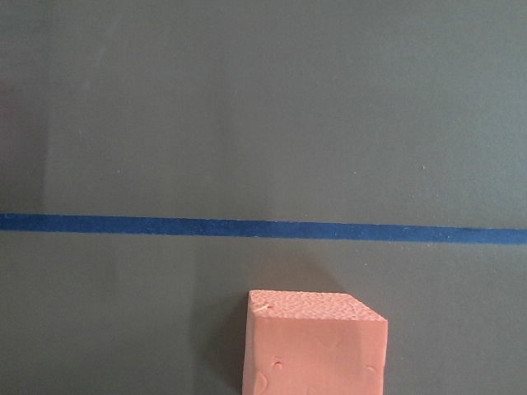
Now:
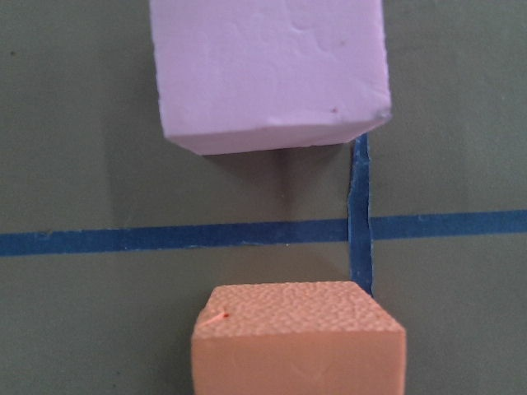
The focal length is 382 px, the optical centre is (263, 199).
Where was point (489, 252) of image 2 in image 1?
[57, 246]
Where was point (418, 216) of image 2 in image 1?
[4, 214]
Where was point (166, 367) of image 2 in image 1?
out of view
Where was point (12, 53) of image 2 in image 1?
out of view
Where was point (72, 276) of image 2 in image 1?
out of view
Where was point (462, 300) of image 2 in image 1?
[32, 281]
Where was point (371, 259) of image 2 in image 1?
out of view
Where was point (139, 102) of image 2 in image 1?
out of view
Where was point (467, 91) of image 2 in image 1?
[51, 125]
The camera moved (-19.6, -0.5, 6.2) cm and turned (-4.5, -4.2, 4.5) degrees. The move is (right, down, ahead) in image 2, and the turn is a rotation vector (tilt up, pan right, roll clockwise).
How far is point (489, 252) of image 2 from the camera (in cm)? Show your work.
Same point in image 1: (57, 246)
Lens distortion: small
With the camera's turn undone = (57, 246) rotated by (4.5, 4.2, -4.5) degrees = (96, 229)
Parallax in x = 96 − 489 = -393 px
Pixels from centre = 96 − 263 = -167 px
Depth = (focal length × move right − pixels from centre × move ahead) ÷ parallax = (382 × (-19.6) − (-167) × 6.2) ÷ (-393) = (-7487.2 − (-1035.4)) ÷ (-393) = -6451.8 ÷ (-393) = 16.4 cm
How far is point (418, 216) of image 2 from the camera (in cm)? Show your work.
Same point in image 1: (4, 214)
Lens distortion: small
With the camera's turn undone = (4, 214) rotated by (4.5, 4.2, -4.5) degrees = (44, 202)
Parallax in x = 44 − 418 = -374 px
Pixels from centre = 44 − 263 = -219 px
Depth = (focal length × move right − pixels from centre × move ahead) ÷ parallax = (382 × (-19.6) − (-219) × 6.2) ÷ (-374) = (-7487.2 − (-1357.8)) ÷ (-374) = -6129.4 ÷ (-374) = 16.4 cm
